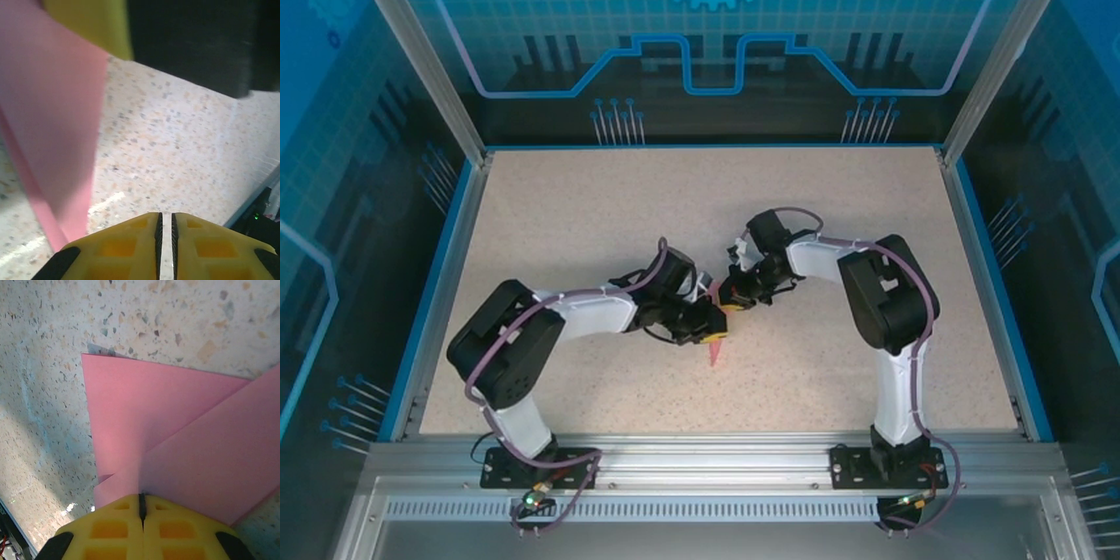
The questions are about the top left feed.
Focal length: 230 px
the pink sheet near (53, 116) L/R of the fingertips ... left
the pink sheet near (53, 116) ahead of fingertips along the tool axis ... 1.6 cm
